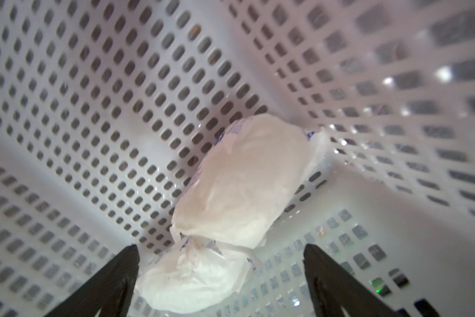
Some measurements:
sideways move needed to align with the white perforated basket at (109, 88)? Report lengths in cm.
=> Should be 8.3cm left.
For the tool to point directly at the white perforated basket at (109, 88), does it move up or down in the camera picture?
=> Move up in the image.
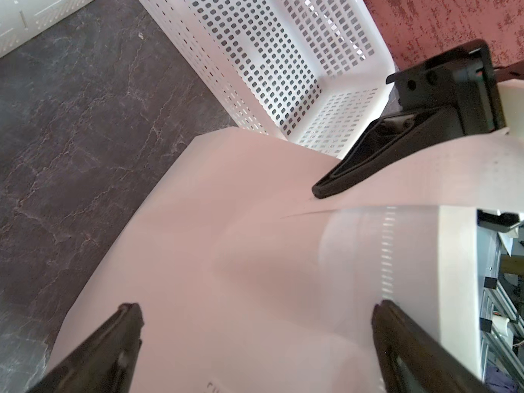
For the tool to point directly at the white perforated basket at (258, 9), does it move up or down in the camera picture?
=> Move up in the image.
